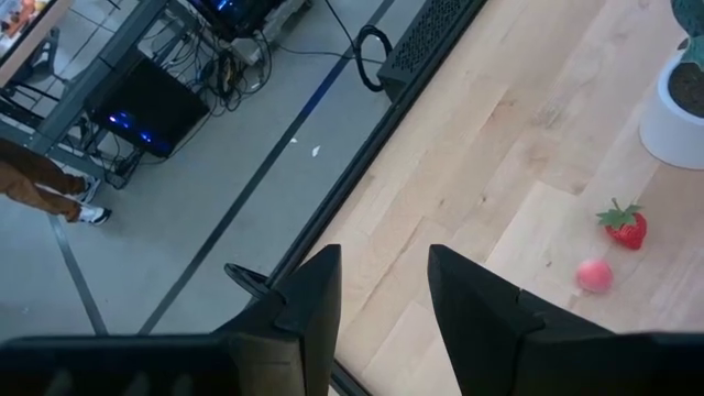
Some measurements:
<question>Hey, quick one: is the white pot seen at x=671, y=128 or the red ball closer to the gripper's fingertips?</question>
<answer>the red ball</answer>
<question>which direction should the gripper slide sideways so it gets closer to the small red strawberry seen at x=624, y=223?</question>
<answer>right</answer>
<question>To get the white pot seen at x=671, y=128 to the small red strawberry seen at x=624, y=223, which way does it have to go in the frame: down or up?</question>
<answer>down</answer>
<question>Say the robot moves its gripper 10 centimetres forward in the direction it's pointing. Would the fingertips end up past where they'd be level with the small red strawberry seen at x=624, y=223? (Y/N)</question>
<answer>N</answer>
